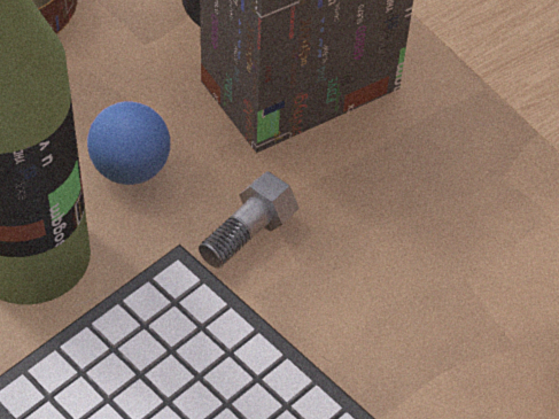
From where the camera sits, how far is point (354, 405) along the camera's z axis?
24.29 inches

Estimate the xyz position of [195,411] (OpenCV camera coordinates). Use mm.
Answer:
(-38, 91, 609)

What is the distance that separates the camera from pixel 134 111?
2.240 feet

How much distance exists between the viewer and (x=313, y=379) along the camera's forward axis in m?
0.62

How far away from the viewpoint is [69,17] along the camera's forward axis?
2.531 ft

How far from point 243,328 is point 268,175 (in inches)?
3.45

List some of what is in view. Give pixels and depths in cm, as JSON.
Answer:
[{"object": "ball", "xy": [129, 142], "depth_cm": 67.6}, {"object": "bolt", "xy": [250, 218], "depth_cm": 67.3}]

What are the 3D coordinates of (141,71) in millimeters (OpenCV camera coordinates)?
(-77, -77, 757)

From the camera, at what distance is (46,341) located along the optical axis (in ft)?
2.08

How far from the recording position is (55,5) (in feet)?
2.46

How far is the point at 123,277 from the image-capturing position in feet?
2.21

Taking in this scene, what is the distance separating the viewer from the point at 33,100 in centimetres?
55.4
